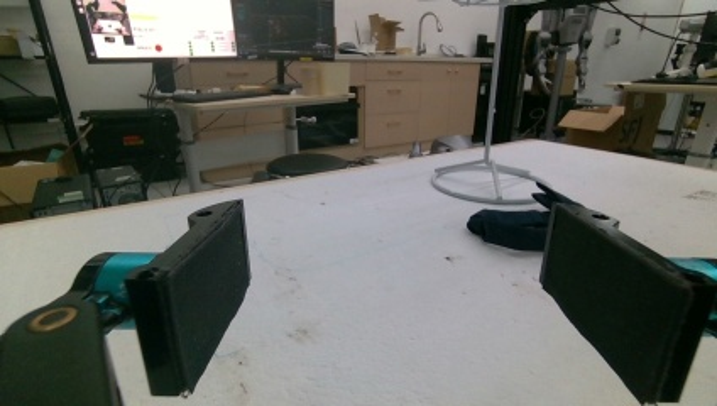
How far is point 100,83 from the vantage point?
8.220 ft

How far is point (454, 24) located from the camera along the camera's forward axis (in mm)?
3367

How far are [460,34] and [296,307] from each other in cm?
373.5

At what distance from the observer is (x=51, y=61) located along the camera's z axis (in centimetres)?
223.5

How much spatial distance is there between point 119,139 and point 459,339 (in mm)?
2666

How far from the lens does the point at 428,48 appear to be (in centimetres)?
334.4

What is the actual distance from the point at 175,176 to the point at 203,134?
415 millimetres

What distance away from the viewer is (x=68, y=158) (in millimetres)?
2066

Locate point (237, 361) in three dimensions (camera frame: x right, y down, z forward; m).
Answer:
(-0.059, 0.077, 0.178)

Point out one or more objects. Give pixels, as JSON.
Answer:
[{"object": "dark bow tie", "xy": [509, 229]}]

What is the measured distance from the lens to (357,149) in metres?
3.09

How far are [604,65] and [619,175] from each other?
4.12 m

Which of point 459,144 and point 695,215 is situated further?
point 459,144

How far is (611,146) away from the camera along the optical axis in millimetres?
2032

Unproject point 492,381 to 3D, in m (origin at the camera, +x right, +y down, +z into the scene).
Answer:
(0.061, 0.082, 0.167)

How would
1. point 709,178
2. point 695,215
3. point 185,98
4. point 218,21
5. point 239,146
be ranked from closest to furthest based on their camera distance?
point 695,215, point 709,178, point 185,98, point 218,21, point 239,146

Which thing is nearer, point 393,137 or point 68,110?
point 68,110

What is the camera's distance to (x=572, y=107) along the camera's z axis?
333.8cm
